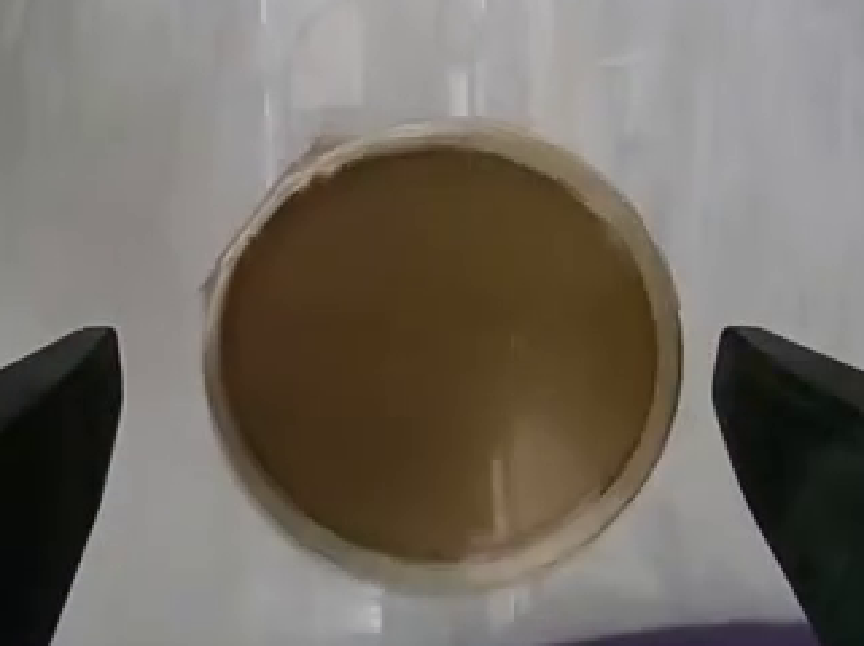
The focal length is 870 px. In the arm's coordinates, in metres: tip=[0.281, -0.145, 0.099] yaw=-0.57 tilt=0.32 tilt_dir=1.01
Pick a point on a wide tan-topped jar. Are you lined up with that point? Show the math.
Wide tan-topped jar: pixel (440, 353)
Spot straight below the gripper: (428, 372)
Offset right in the image ≈ 0.001 m
Offset up in the image ≈ 0.003 m
Image right, in the arm's axes = (cos(yaw), sin(yaw)) = (cos(-0.57), sin(-0.57)) = (0.842, -0.540)
Image up, in the arm's axes = (-sin(yaw), cos(yaw)) = (0.540, 0.842)
Move = offset right × image right + offset up × image up = 0.001 × (0.842, -0.540) + 0.003 × (0.540, 0.842) = (0.002, 0.002) m
Goal = tip + move = (0.281, -0.145) + (0.002, 0.002) = (0.283, -0.143) m
Distance to move = √(0.002² + 0.002²) = 0.003 m
Lined up (within 0.02 m)? 0.003 < 0.02, so yes
